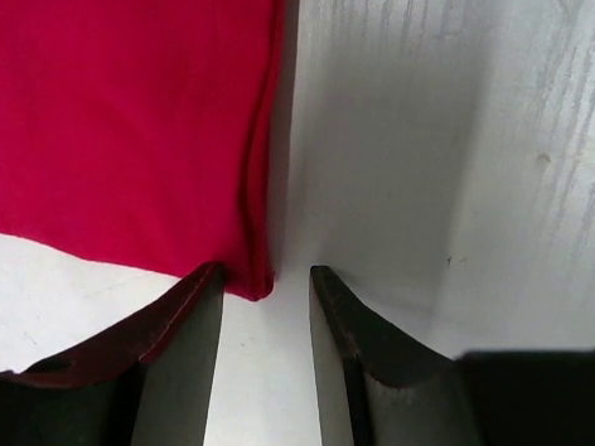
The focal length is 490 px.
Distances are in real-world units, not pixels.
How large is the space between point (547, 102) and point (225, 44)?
0.252 ft

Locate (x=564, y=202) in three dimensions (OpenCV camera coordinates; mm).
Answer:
(63, -5, 117)

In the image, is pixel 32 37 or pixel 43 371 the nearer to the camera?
pixel 43 371

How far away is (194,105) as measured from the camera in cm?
13.4

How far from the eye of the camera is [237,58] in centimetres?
12.4

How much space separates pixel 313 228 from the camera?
0.144m

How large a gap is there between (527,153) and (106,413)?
103 mm

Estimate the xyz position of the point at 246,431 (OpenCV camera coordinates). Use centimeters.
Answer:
(-2.1, 8.5, 20.1)

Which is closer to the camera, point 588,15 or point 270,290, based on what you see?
point 588,15

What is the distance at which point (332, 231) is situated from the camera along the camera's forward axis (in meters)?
0.142

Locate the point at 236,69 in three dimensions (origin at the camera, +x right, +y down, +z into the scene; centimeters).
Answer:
(-1.6, -3.9, 12.5)

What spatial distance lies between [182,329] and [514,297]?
88mm

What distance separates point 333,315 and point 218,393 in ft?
0.367

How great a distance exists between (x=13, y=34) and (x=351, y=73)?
4.08 inches

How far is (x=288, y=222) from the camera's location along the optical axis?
14.6cm

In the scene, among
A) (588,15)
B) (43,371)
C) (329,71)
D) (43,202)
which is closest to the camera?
(43,371)

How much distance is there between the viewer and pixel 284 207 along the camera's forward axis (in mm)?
144

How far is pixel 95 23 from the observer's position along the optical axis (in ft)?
0.435

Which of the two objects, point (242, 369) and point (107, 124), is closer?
point (107, 124)

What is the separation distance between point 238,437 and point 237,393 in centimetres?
2.6

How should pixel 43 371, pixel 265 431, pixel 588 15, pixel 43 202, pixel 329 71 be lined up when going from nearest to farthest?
pixel 43 371
pixel 588 15
pixel 329 71
pixel 43 202
pixel 265 431

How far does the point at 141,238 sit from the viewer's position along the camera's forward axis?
16.4 centimetres

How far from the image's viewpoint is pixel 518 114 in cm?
11.1
